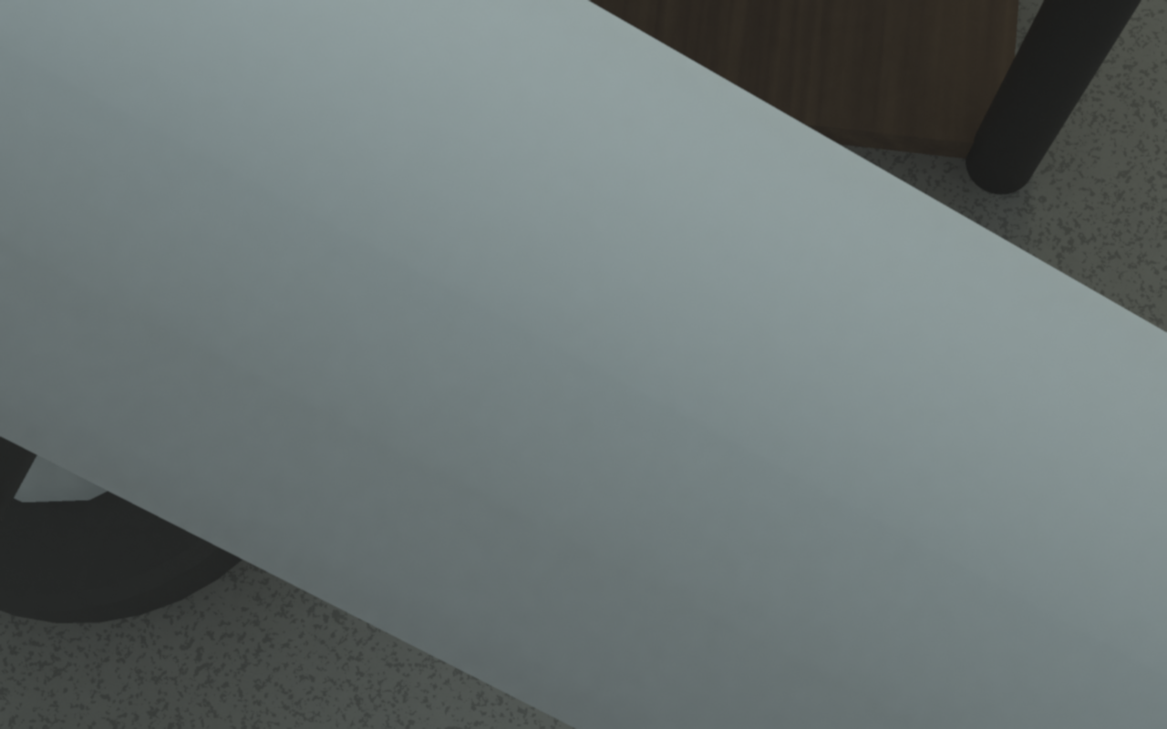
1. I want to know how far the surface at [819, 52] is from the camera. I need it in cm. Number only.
54.8
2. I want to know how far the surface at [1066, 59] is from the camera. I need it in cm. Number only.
45.7
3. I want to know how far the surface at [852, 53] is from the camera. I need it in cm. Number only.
54.8
